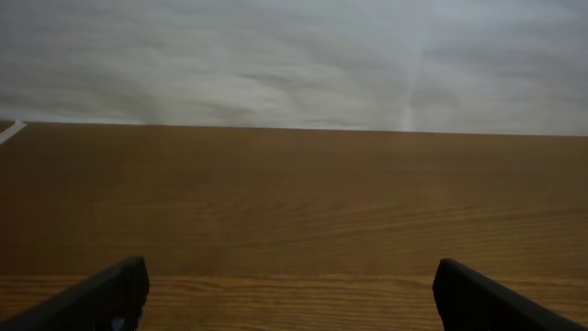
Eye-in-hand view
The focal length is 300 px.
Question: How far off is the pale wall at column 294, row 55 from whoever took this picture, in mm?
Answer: The pale wall at column 294, row 55 sits about 570 millimeters away.

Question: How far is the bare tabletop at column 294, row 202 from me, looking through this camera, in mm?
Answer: 418 millimeters.

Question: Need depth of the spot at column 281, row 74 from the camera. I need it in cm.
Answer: Looks like 58.8 centimeters.

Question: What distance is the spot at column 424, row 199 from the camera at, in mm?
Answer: I'd estimate 435 millimeters.

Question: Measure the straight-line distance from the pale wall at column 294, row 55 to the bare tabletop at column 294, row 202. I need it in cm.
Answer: ~30.4 centimeters

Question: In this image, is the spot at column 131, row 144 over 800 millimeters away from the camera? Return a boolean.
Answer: false

